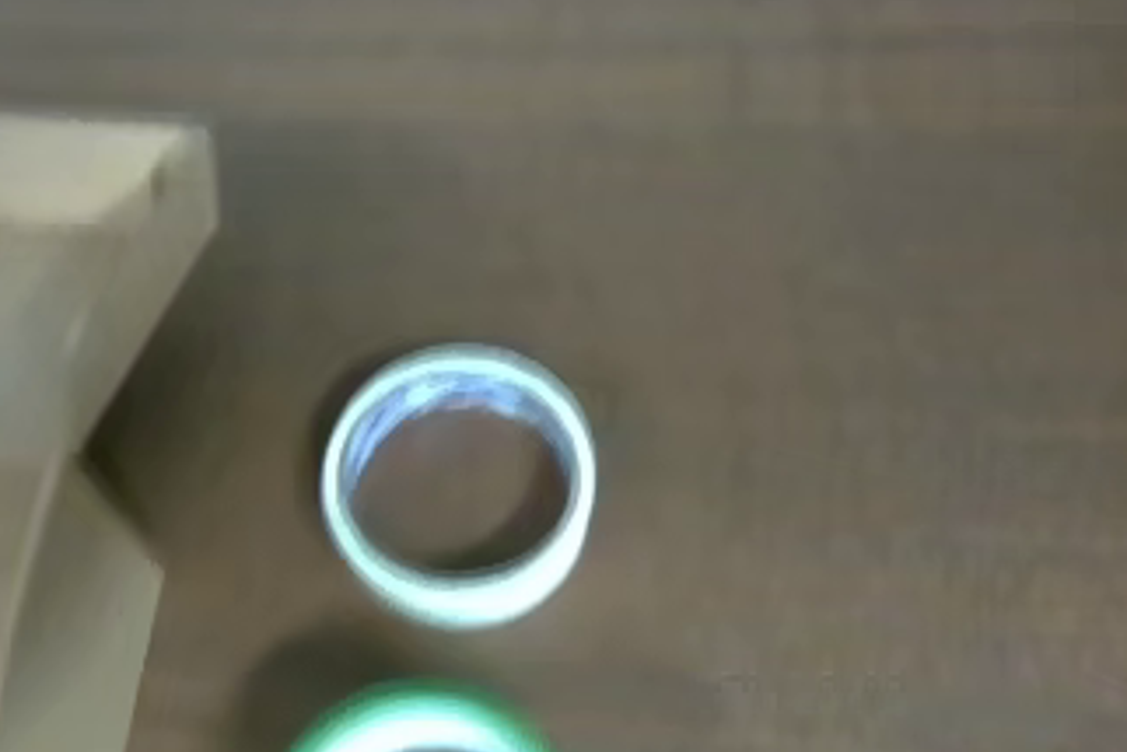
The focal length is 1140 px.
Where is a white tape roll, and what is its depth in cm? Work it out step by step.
Position in the image: (463, 376)
Opposite edges: (458, 348), (458, 627)
Apparent size = 627 - 348 = 279 px
Real size ≈ 9.8 cm
Distance from the camera = focal length × real size / apparent size = 1140 × 9.8 / 279 = 40.0 cm
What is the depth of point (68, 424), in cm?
32.5
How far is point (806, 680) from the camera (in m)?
0.369
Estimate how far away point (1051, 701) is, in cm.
36.1
